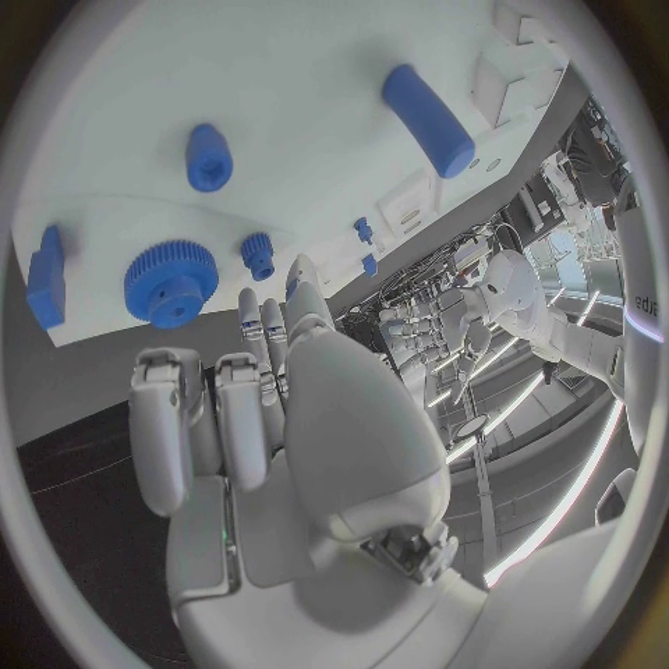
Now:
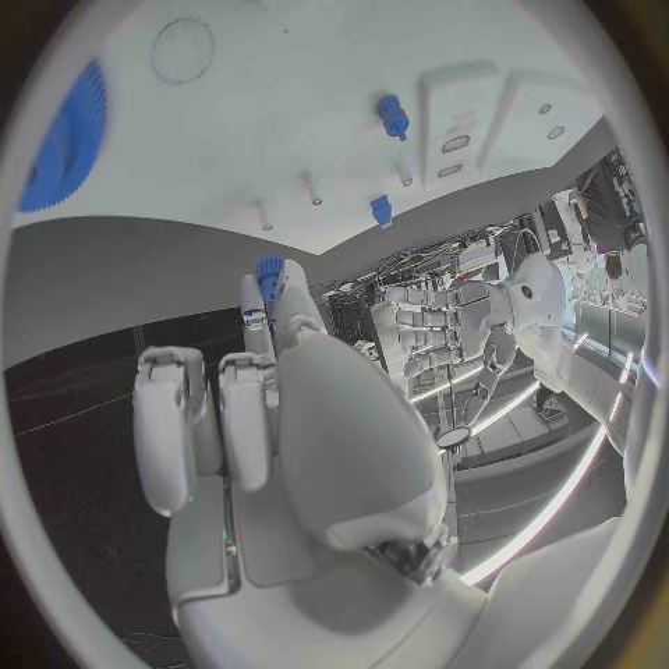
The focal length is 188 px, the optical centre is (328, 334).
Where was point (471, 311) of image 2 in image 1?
[450, 313]
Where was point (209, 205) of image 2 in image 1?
[259, 295]
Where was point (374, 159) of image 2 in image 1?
[356, 243]
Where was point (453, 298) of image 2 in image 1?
[435, 307]
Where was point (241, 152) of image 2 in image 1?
[279, 269]
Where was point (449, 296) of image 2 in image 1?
[431, 306]
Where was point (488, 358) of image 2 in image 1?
[466, 349]
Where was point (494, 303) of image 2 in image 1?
[470, 302]
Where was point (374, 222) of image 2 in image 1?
[366, 267]
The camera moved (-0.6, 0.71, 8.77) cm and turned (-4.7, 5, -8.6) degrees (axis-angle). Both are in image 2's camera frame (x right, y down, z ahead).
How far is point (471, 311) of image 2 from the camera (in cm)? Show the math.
Same point in image 1: (450, 313)
Lens distortion: too large to triangulate
Depth ≈ 21.3 cm
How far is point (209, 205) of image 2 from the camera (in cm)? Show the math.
Same point in image 1: (259, 295)
Lens distortion: too large to triangulate
Depth ≈ 10.1 cm
